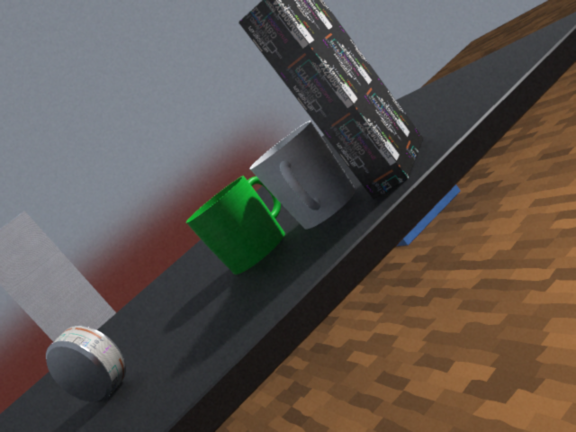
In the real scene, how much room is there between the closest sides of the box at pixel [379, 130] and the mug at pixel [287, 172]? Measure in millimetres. 38
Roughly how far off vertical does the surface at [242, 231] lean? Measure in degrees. 3
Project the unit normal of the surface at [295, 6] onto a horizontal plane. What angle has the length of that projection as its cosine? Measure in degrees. 0
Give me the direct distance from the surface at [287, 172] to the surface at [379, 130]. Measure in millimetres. 105
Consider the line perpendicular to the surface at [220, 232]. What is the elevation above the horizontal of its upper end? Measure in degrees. 3
